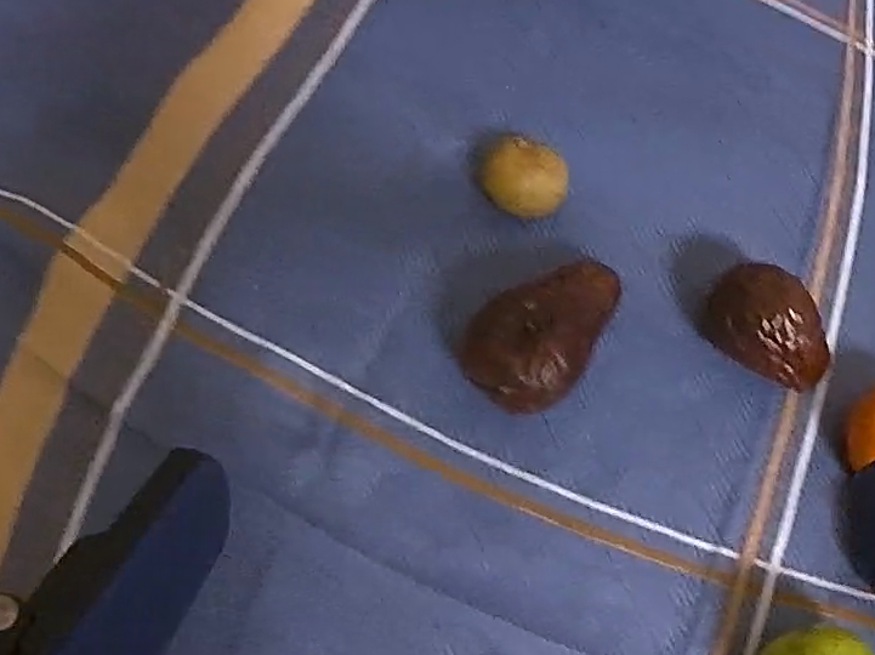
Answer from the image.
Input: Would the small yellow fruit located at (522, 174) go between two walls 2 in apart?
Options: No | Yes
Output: Yes
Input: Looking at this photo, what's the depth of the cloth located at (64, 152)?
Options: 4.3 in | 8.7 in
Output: 8.7 in
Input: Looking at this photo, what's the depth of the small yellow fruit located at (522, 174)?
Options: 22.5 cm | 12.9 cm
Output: 22.5 cm
